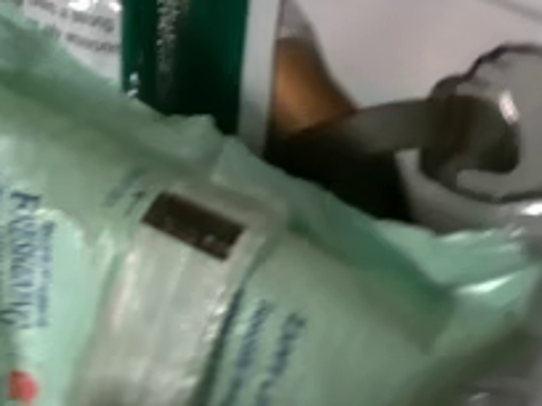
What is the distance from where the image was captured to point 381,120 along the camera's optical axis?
0.11 metres

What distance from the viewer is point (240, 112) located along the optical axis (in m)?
0.12

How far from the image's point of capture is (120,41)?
0.416 ft

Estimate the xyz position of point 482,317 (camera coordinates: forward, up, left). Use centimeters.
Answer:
(9.6, -1.3, -2.3)

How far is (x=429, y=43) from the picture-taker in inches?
4.14

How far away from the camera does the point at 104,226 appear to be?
0.09 m

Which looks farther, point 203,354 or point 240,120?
point 240,120

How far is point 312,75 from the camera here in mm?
114

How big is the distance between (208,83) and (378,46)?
26mm

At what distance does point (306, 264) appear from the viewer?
9.1 centimetres

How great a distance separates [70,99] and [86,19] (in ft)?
0.09

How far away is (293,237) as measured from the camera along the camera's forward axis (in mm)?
92

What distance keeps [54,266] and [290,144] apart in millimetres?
37

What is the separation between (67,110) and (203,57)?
0.03m

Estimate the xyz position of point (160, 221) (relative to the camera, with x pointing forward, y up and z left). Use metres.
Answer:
(0.092, -0.002, 0.012)

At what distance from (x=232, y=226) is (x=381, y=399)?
0.079ft

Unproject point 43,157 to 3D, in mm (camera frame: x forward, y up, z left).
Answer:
(98, 5, 25)

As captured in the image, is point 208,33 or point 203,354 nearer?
point 203,354

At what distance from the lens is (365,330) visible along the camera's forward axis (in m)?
0.09
